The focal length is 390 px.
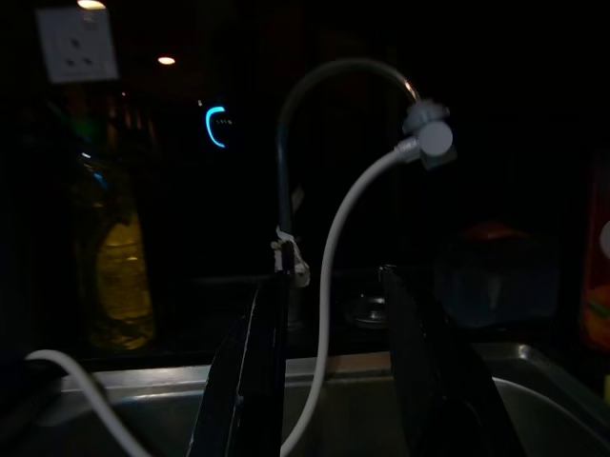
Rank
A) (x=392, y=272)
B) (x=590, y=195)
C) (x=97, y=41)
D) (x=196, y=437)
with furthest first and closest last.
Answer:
1. (x=97, y=41)
2. (x=590, y=195)
3. (x=392, y=272)
4. (x=196, y=437)

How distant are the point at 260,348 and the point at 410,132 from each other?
0.329 m

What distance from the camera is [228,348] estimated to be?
75 millimetres

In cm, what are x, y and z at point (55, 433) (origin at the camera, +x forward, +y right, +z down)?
(37.1, -24.6, 20.9)

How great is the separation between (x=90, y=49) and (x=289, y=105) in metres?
0.257

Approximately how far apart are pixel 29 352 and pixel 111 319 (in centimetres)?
8.9

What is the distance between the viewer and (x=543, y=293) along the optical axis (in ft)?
1.481

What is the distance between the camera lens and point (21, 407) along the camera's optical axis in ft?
1.224

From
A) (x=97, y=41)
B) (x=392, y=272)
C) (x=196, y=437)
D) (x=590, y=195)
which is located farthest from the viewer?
(x=97, y=41)

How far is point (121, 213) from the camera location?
1.432 feet

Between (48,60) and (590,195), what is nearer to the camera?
(590,195)

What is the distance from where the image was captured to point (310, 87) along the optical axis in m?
0.407

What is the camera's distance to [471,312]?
45.4cm

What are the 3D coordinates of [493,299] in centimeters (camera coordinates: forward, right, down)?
(44.9, 21.8, 9.3)

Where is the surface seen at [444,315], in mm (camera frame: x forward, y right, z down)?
(84, 30, 21)

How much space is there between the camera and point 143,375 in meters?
0.422

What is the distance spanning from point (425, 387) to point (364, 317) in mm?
408

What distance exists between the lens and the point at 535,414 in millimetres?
374

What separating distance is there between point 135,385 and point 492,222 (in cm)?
46.8

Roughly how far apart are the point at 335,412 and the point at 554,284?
294 millimetres

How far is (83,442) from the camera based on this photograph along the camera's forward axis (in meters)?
0.380

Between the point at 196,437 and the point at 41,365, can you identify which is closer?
the point at 196,437

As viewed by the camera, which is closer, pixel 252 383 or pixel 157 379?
pixel 252 383
